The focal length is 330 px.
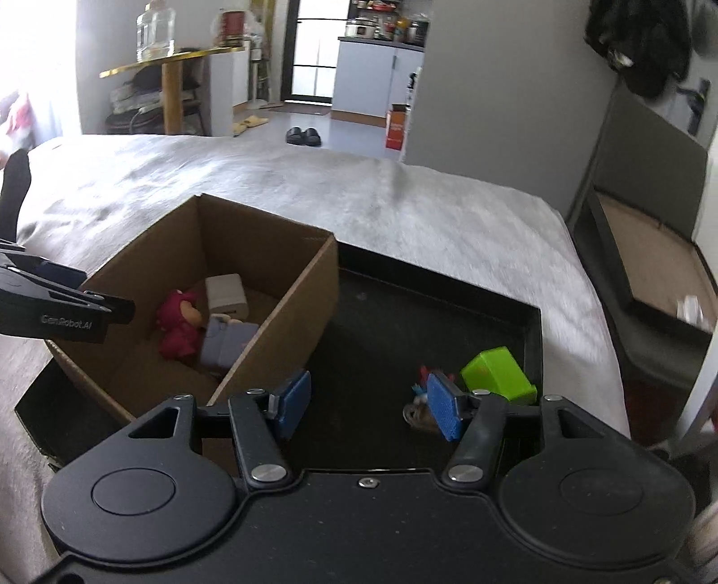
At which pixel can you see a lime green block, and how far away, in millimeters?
[498,374], 237 millimeters

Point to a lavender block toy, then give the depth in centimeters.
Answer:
(227,341), 22.5 centimeters

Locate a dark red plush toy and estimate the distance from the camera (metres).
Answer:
(179, 324), 0.244 metres

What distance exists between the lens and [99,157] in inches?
24.53

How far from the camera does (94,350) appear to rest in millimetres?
194

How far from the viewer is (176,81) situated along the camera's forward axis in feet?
2.763

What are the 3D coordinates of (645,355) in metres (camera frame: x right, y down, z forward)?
(0.407, 0.088, 0.358)

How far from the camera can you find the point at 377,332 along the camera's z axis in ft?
1.031

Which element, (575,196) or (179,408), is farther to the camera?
(575,196)

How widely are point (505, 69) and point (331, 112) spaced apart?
5.704 ft

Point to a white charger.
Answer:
(227, 294)

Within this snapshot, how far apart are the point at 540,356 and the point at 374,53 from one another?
2.650 meters

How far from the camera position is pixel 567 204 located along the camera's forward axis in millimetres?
1449

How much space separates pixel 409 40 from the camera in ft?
7.025

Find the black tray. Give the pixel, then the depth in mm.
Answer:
(533, 332), 310 mm

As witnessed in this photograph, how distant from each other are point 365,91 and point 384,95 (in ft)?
0.543

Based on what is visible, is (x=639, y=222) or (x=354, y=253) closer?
(x=354, y=253)

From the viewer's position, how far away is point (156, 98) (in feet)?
3.865

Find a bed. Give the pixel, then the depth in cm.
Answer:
(403, 198), 55.2 cm

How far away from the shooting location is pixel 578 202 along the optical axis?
139.4cm

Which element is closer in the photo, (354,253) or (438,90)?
(354,253)

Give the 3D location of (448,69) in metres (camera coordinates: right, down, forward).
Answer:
(0.356, -0.993, 1.197)

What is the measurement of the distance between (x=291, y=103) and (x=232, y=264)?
10.419 feet
